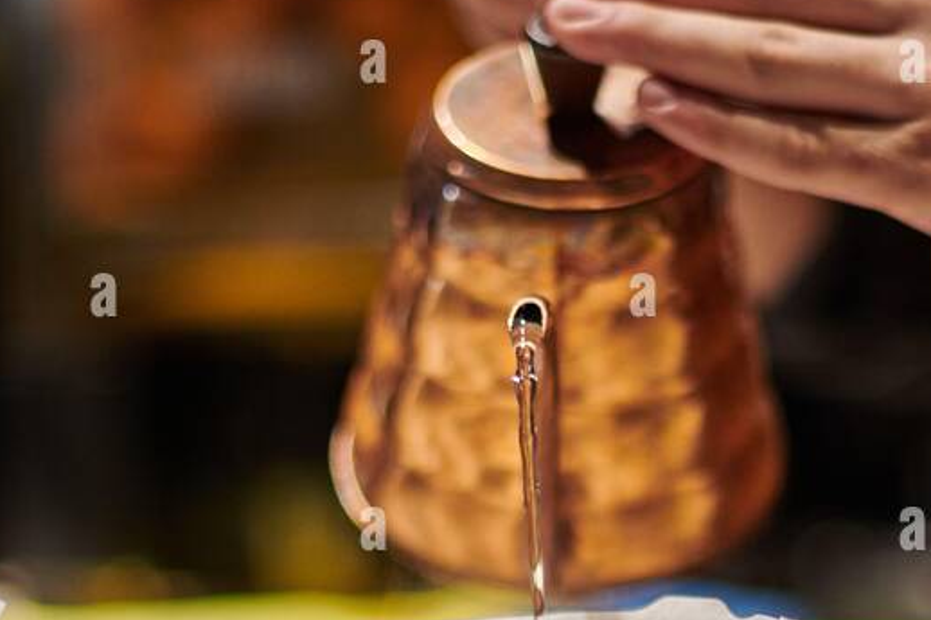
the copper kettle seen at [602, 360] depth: 101cm.
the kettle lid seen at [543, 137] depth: 99cm.
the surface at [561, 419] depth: 101cm.
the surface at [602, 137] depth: 99cm.
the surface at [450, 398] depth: 101cm.
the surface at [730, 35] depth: 95cm.
